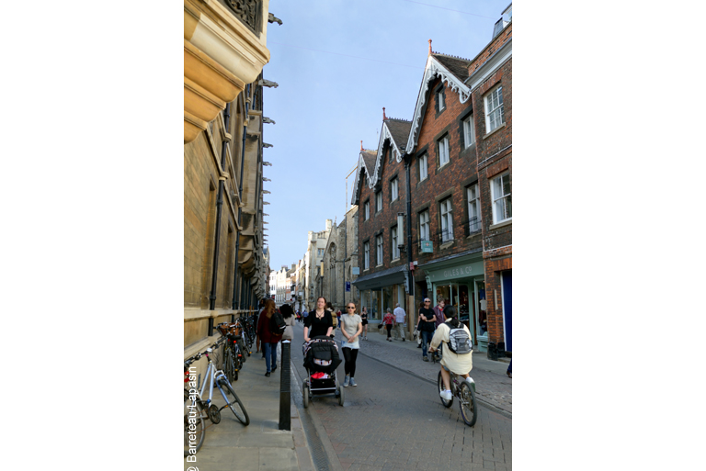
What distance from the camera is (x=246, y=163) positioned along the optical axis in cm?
1617

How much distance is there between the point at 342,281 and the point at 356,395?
33.7 m

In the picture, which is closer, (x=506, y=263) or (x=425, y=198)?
(x=506, y=263)

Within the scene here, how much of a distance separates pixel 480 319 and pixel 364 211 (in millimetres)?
16113

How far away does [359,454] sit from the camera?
14.5 feet

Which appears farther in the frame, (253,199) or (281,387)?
(253,199)

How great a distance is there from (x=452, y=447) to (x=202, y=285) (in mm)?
5229

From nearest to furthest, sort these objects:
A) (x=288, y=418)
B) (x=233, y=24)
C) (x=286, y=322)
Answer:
(x=233, y=24)
(x=288, y=418)
(x=286, y=322)

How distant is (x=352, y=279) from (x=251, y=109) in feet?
61.5

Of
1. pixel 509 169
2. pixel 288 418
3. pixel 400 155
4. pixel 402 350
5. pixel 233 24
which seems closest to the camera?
pixel 233 24

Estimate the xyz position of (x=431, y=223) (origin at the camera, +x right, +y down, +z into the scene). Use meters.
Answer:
(3.46, -0.53, 18.68)

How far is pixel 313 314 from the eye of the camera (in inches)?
288

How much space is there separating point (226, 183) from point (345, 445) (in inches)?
257

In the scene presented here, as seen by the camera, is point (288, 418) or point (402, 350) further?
point (402, 350)

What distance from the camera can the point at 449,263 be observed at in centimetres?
1636

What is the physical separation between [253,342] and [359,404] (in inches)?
489

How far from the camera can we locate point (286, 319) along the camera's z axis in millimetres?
11197

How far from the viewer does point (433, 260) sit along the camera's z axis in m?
17.8

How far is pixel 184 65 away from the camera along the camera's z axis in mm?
3197

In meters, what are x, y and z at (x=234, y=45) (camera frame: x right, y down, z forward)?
(-0.92, -1.48, 3.30)

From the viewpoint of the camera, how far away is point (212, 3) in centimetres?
301

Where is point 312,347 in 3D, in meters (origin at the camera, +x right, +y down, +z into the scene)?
(-0.66, 1.82, 6.84)

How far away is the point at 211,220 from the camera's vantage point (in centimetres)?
832
